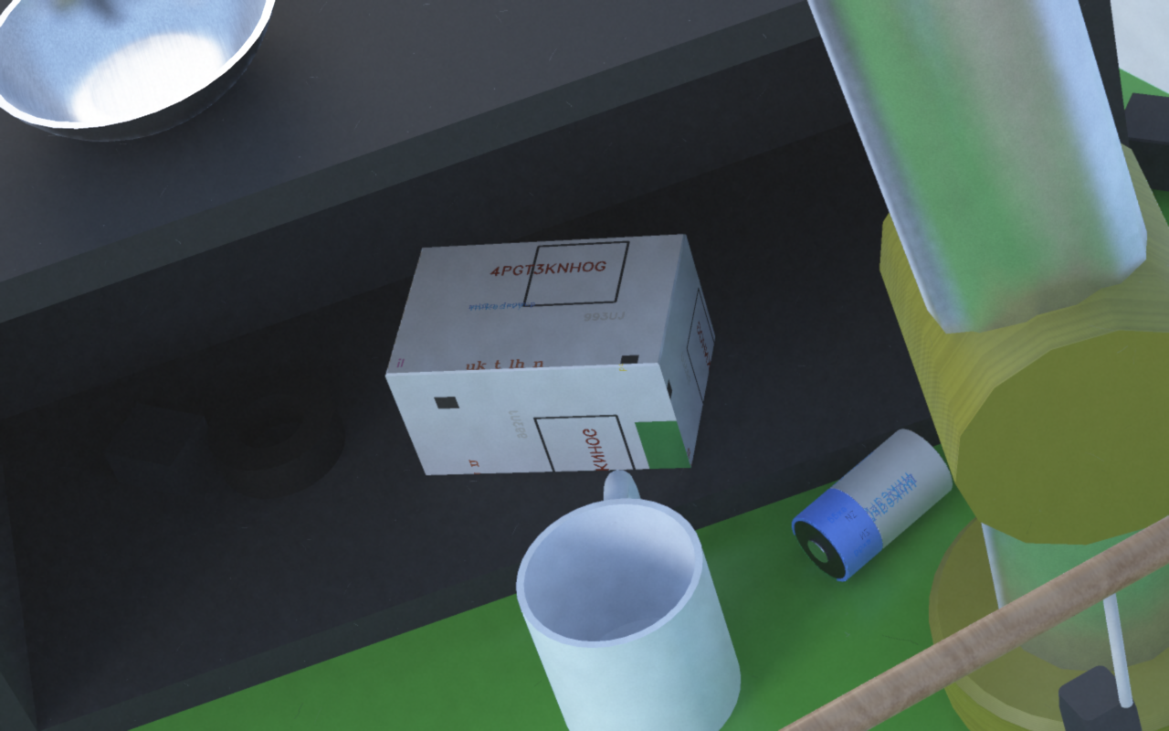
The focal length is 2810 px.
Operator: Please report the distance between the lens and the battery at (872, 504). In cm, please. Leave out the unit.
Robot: 113.6
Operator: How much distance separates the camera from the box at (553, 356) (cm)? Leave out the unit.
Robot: 116.1
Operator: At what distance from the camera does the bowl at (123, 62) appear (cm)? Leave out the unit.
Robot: 108.0
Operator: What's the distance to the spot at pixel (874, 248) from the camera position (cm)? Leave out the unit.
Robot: 125.5
